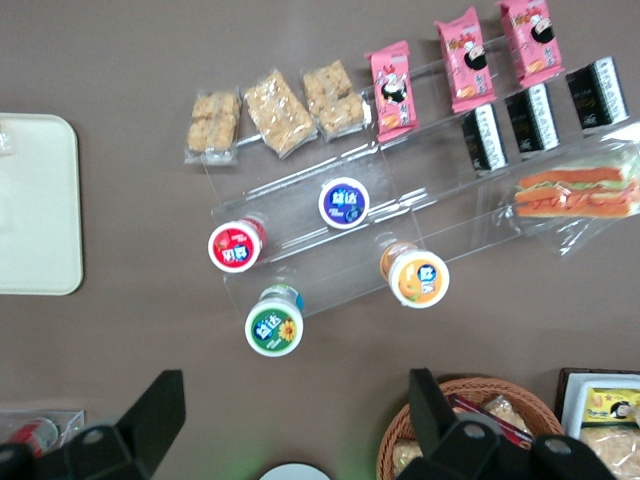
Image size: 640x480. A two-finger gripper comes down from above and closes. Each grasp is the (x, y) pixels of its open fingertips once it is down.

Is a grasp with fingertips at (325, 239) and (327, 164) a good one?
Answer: Yes

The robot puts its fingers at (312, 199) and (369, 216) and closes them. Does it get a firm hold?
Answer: Yes

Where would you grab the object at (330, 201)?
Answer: [[333, 234], [352, 171]]

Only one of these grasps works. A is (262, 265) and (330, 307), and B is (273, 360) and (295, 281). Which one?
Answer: B

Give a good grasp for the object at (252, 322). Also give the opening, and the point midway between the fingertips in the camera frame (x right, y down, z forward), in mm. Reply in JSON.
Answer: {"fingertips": [[241, 308], [311, 329]], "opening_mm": 75, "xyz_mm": [-48, 80, 394]}

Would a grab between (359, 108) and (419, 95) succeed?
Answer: Yes

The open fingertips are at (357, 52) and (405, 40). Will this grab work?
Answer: No

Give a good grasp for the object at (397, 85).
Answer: [[365, 100], [413, 91]]

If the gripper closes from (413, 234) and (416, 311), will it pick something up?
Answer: Yes

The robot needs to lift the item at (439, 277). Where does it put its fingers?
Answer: [[388, 302], [437, 244]]

